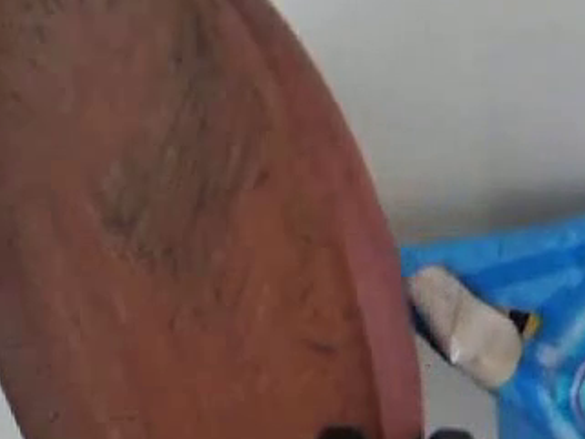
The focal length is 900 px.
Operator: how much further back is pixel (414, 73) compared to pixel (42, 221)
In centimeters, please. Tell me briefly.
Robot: Depth difference is 9.2 centimeters.
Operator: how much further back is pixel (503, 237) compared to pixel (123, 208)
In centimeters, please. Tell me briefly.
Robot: Depth difference is 6.3 centimeters.
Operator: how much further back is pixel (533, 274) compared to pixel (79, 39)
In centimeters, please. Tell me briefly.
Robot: Depth difference is 6.8 centimeters.
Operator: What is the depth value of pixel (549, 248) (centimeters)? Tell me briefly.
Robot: About 21.9 centimeters from the camera.
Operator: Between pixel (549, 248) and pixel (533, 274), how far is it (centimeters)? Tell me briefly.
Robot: Straight line: 0.8 centimeters.
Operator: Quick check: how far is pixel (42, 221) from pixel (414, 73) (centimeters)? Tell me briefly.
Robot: Around 13.3 centimeters.
